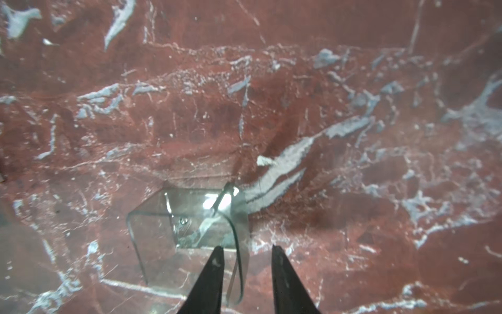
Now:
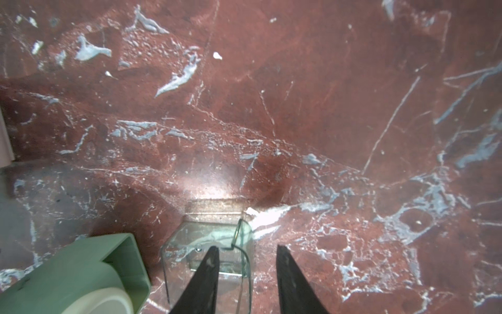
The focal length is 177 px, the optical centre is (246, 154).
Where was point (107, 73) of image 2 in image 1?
[46, 41]
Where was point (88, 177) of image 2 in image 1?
[74, 177]
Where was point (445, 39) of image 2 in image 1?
out of view
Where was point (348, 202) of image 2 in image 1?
[396, 105]
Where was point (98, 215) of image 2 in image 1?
[99, 216]
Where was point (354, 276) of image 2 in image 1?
[427, 210]
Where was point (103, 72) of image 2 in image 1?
[41, 43]
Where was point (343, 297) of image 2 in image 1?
[417, 243]
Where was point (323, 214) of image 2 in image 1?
[362, 134]
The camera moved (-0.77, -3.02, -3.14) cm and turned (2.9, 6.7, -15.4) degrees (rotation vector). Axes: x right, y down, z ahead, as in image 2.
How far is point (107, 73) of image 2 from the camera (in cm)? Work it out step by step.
Same point in image 1: (46, 41)
Lens distortion: small, but non-square pixels can throw off triangulation
Depth ≈ 11.8 cm
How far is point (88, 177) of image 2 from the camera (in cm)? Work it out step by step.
Same point in image 1: (74, 177)
Lens distortion: small
With the camera's turn undone = (74, 177) rotated by (-2.9, -6.7, 15.4) degrees = (27, 134)
Parallax in x = 27 − 88 = -61 px
Pixels from centre = 27 − 246 = -219 px
Depth = (focal length × move right − pixels from centre × move ahead) ÷ parallax = (177 × (-0.77) − (-219) × (-3.14)) ÷ (-61) = (-136.29 − 687.66) ÷ (-61) = -823.95 ÷ (-61) = 13.5 cm
